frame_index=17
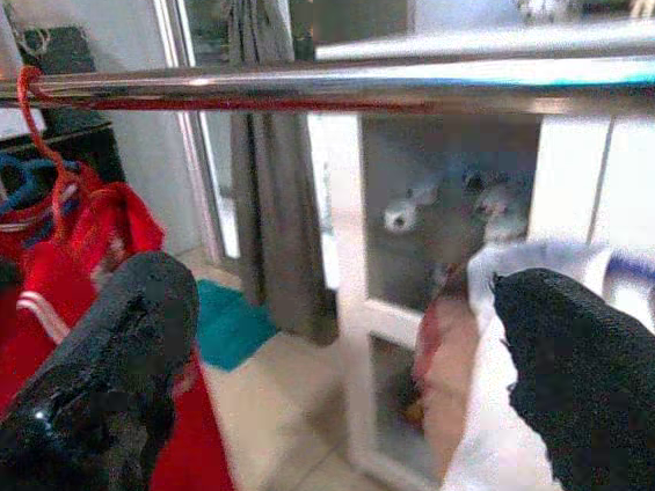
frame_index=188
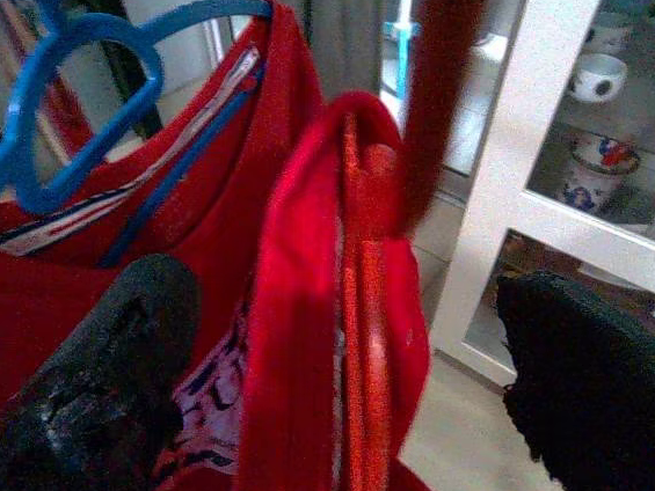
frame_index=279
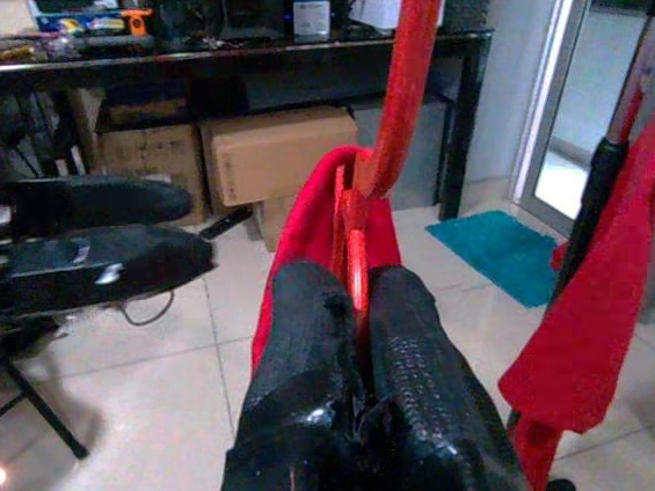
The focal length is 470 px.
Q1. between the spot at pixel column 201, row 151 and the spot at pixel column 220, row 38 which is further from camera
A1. The spot at pixel column 201, row 151

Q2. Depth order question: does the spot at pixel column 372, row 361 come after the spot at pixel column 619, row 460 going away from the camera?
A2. No

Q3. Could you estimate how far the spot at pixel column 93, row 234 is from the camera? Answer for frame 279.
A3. About 15.7 cm

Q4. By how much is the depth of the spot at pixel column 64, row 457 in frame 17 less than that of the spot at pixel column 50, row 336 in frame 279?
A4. 112.9 cm

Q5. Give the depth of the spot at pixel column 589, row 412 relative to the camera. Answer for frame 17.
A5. About 7.6 cm

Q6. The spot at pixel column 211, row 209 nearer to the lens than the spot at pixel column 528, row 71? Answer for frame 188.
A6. Yes

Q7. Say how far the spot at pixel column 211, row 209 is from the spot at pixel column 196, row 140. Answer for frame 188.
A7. About 3.2 cm

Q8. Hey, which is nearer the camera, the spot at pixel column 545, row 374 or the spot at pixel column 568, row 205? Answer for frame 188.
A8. The spot at pixel column 545, row 374

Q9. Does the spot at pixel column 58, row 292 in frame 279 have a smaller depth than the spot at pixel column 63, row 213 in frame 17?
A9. Yes

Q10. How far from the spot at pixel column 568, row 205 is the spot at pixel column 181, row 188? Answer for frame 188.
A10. About 51.9 cm

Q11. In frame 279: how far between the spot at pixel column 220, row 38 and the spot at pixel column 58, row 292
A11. About 115.0 cm

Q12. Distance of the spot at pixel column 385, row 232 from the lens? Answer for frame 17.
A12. About 73.5 cm

